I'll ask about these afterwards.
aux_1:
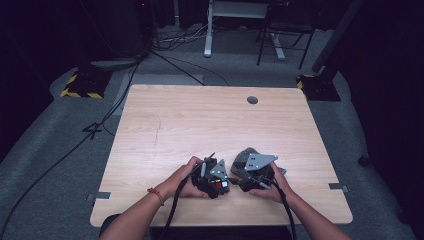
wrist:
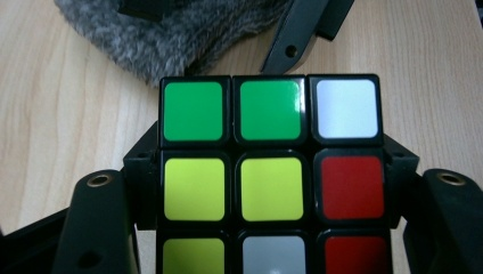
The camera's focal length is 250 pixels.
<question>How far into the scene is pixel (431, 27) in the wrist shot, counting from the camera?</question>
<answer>Estimated at 14.5 cm.</answer>
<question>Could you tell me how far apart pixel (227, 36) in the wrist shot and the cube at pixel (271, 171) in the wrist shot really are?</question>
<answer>Estimated: 10.2 cm.</answer>
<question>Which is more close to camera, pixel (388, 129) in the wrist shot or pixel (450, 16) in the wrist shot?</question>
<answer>Pixel (388, 129) in the wrist shot, by the look of it.</answer>
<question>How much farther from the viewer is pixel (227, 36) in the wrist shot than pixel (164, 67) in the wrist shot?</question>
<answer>It's 2.2 cm farther away.</answer>
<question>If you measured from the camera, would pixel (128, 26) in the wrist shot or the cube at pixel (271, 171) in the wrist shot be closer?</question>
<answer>The cube at pixel (271, 171) in the wrist shot, it seems.</answer>
